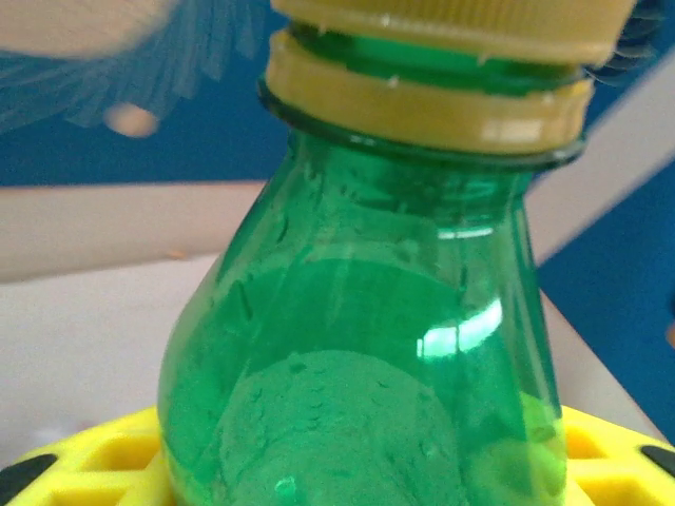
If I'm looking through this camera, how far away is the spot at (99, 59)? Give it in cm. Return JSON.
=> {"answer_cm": 34.5}
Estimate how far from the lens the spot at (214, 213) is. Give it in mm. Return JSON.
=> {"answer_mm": 580}
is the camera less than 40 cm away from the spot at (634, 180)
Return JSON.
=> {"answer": false}
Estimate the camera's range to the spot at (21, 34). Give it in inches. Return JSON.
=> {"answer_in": 12.0}
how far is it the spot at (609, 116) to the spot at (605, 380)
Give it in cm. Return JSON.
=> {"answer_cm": 43.7}
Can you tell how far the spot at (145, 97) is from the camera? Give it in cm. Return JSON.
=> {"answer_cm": 39.3}
